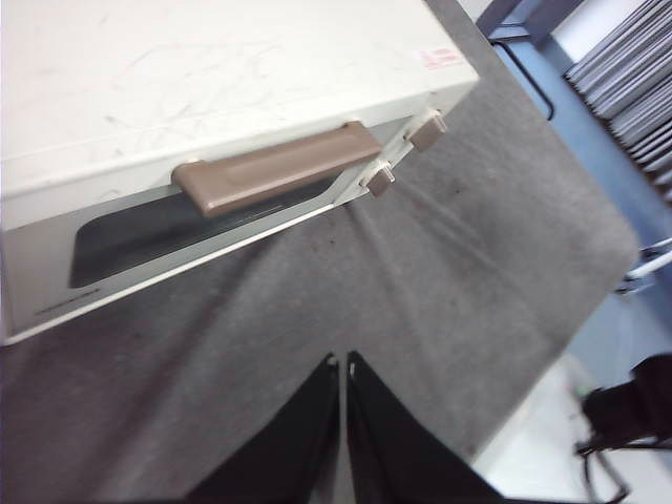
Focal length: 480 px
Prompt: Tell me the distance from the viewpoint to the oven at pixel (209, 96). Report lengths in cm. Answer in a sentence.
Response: Looking through the camera, the oven at pixel (209, 96) is about 23.5 cm away.

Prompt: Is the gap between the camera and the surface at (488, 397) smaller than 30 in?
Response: Yes.

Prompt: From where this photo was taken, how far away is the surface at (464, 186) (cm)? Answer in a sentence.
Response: In this image, the depth of the surface at (464, 186) is roughly 68.0 cm.

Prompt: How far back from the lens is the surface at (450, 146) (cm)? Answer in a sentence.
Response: Along the camera's viewing axis, the surface at (450, 146) is 70.8 cm out.

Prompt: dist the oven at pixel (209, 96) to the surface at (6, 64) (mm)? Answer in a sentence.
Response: The oven at pixel (209, 96) and the surface at (6, 64) sit about 82 mm from each other.

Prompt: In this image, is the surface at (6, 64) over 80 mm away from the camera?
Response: Yes.

